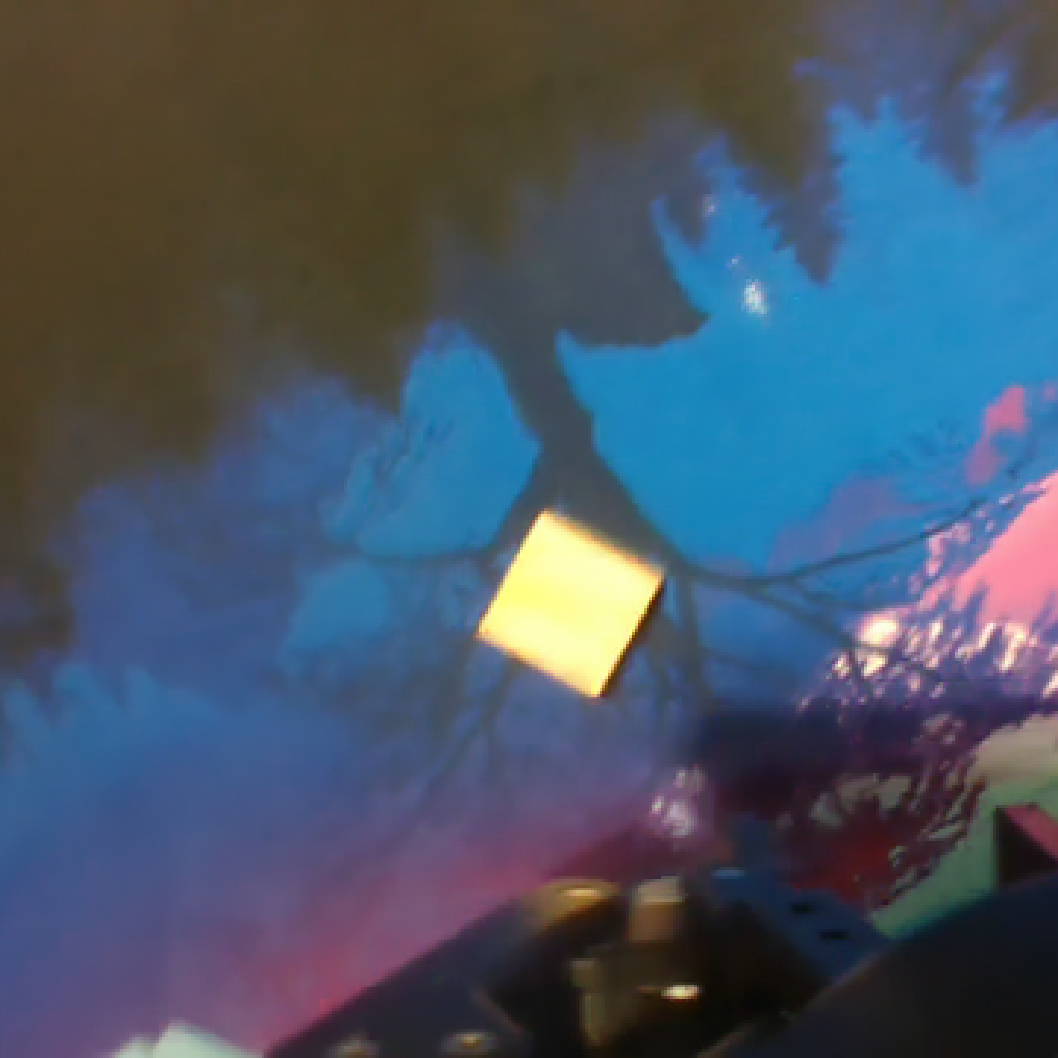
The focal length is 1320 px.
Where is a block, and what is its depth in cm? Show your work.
Location: (562, 618)
Edges: (536, 669), (604, 542)
Apparent span = √((604 − 536)² + (669 − 542)²) = 144 px
Actual span ≈ 3.1 cm
Depth = focal length × actual span / apparent span = 1320 × 3.1 / 144 = 28.4 cm
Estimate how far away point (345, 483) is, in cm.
31.8
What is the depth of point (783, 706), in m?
0.315
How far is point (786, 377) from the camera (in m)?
0.311
